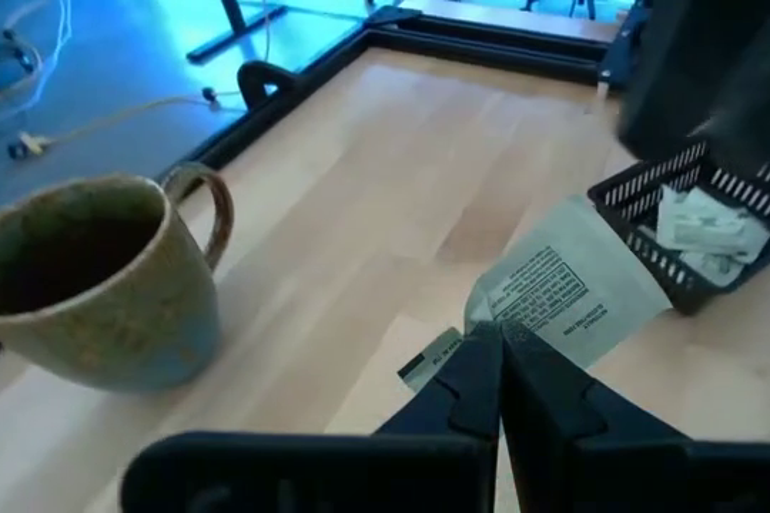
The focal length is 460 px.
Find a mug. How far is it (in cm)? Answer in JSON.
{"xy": [99, 297], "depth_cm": 20.8}
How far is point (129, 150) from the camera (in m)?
2.108
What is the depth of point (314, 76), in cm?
54.6
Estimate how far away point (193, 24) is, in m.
3.058
